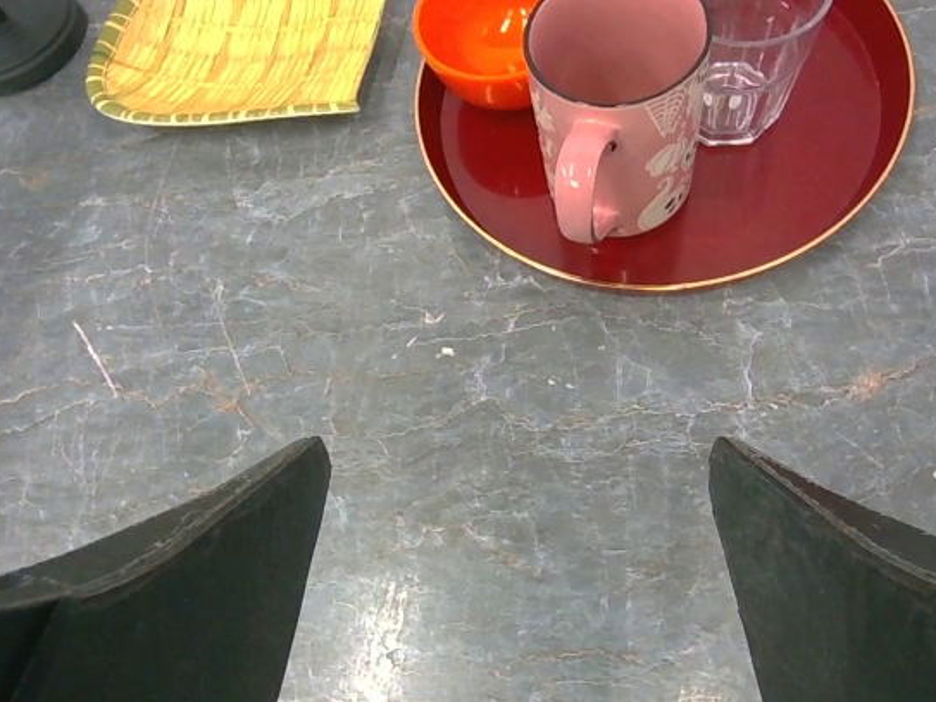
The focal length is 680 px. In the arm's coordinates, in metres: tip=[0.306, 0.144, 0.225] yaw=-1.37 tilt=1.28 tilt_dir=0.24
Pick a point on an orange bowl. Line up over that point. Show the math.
Orange bowl: at (476, 23)
Spot straight below the gripper: (583, 565)
Error right in the image ~ -0.050 m
Error up in the image ~ 0.332 m
Image right, in the arm's axes = (cos(yaw), sin(yaw)) = (cos(-1.37), sin(-1.37)) = (0.199, -0.980)
Image up, in the arm's axes = (-sin(yaw), cos(yaw)) = (0.980, 0.199)
Move = error right * image right + error up * image up = -0.050 * (0.199, -0.980) + 0.332 * (0.980, 0.199) = (0.315, 0.115) m
Goal = tip + move = (0.306, 0.144) + (0.315, 0.115) = (0.621, 0.259) m
Distance to move = sqrt(0.315**2 + 0.115**2) = 0.335 m
Lined up before the move (within 0.02 m)? 0.335 >= 0.02, so no
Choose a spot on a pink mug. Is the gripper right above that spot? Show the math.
Pink mug: at (624, 169)
Spot straight below the gripper: (583, 565)
Error right in the image ~ 0.034 m
Error up in the image ~ 0.178 m
Image right, in the arm's axes = (cos(yaw), sin(yaw)) = (cos(-1.37), sin(-1.37)) = (0.199, -0.980)
Image up, in the arm's axes = (-sin(yaw), cos(yaw)) = (0.980, 0.199)
Move = error right * image right + error up * image up = 0.034 * (0.199, -0.980) + 0.178 * (0.980, 0.199) = (0.181, 0.002) m
Goal = tip + move = (0.306, 0.144) + (0.181, 0.002) = (0.487, 0.146) m
Distance to move = sqrt(0.181**2 + 0.002**2) = 0.181 m
Lined up (within 0.02 m)? 0.181 >= 0.02, so no
